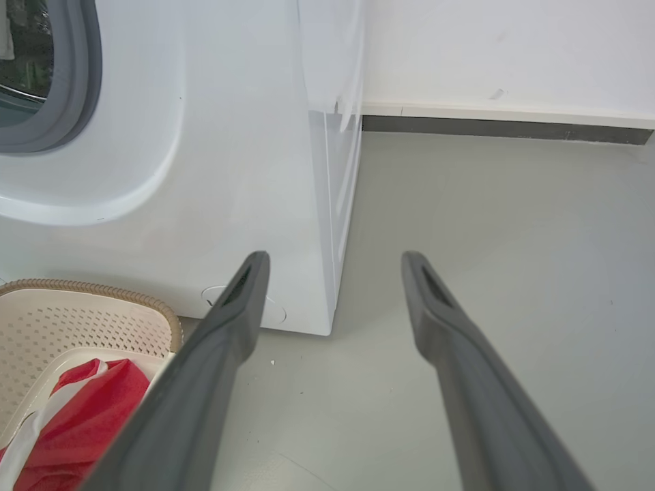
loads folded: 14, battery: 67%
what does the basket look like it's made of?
It looks like it's made of plastic.
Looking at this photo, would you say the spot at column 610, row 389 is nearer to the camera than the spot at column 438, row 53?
Yes
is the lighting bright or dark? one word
Bright
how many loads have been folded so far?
14 loads have been folded.
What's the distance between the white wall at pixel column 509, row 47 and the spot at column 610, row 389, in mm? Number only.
651
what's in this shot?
A gripper's two grey fingers point toward a white front-loading washer or dryer on a grey floor, with a basket holding red and white fabric at the lower left.
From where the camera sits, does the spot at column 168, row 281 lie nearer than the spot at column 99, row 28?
No
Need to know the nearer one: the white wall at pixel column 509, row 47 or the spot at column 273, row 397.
spot at column 273, row 397
